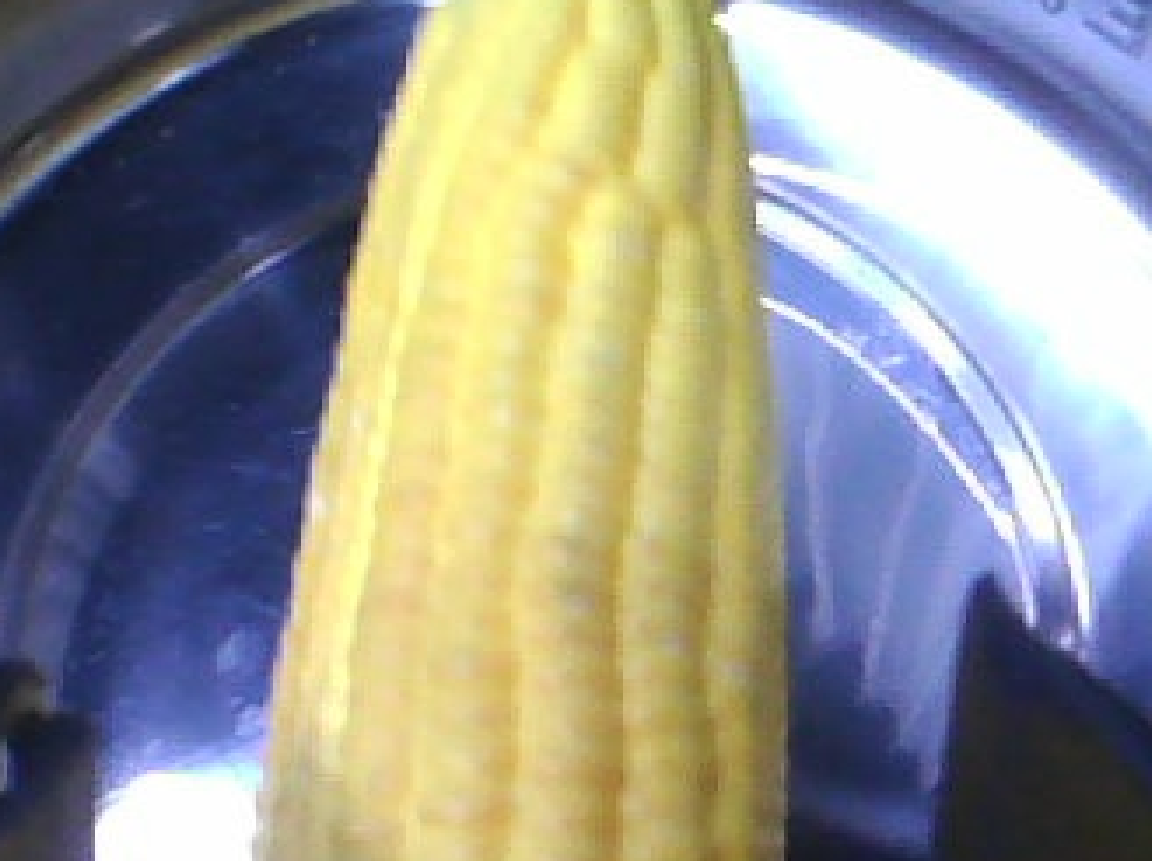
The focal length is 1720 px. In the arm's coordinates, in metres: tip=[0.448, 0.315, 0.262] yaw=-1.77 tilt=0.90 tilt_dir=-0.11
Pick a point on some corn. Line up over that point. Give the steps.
Corn: at (540, 554)
Going straight down, the gripper lands at: (522, 790)
Error right in the picture: about 0.003 m
Error up in the picture: about 0.016 m
Picture right, in the arm's axes = (cos(yaw), sin(yaw)) = (cos(-1.77), sin(-1.77)) = (-0.198, -0.980)
Picture up, in the arm's axes = (-sin(yaw), cos(yaw)) = (0.980, -0.198)
Move = error right * picture right + error up * picture up = 0.003 * (-0.198, -0.980) + 0.016 * (0.980, -0.198) = (0.015, -0.006) m
New position = tip + move = (0.448, 0.315) + (0.015, -0.006) = (0.463, 0.309) m
Distance to move = sqrt(0.015^2 + (-0.006)^2) = 0.016 m
Lined up before the move (within 0.02 m)? 0.016 < 0.02, so yes
